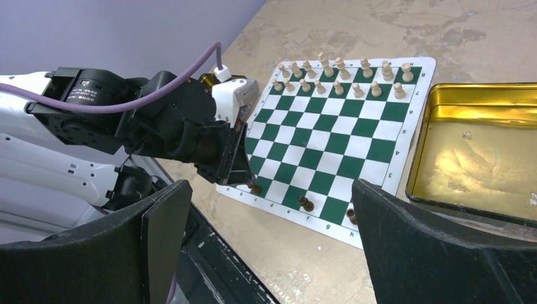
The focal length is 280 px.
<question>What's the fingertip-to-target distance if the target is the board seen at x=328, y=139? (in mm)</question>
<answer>350</answer>
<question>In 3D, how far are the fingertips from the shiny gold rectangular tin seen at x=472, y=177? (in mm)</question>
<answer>321</answer>
